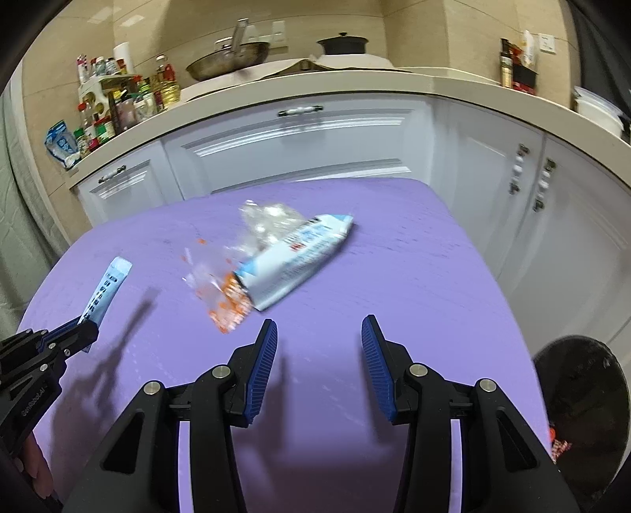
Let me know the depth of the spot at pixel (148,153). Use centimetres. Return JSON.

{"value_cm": 50.0}

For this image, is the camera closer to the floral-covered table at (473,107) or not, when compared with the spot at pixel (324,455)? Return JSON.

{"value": null}

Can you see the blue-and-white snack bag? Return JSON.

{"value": true}

